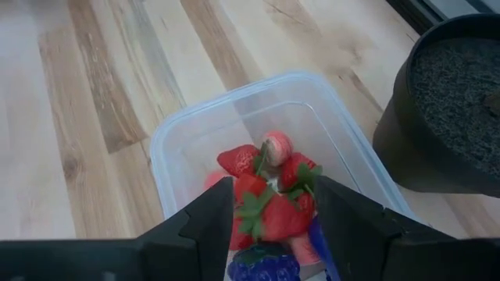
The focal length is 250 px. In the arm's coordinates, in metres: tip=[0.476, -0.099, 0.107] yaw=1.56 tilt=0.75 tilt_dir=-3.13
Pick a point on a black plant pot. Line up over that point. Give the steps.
Black plant pot: at (453, 102)
Going straight down, the gripper lands at: (269, 208)
Error right in the image ≈ 0.120 m
Error up in the image ≈ 0.061 m
Image right, in the arm's axes = (cos(yaw), sin(yaw)) = (cos(1.56), sin(1.56)) = (0.011, 1.000)
Image up, in the arm's axes = (-sin(yaw), cos(yaw)) = (-1.000, 0.011)
Move = error right × image right + error up × image up = 0.120 × (0.011, 1.000) + 0.061 × (-1.000, 0.011) = (-0.060, 0.121) m
New position = tip + move = (0.476, -0.099) + (-0.060, 0.121) = (0.416, 0.022) m
Distance to move = √((-0.060)² + 0.121²) = 0.135 m
Already lined up (within 0.02 m)? 0.135 ≥ 0.02, so no
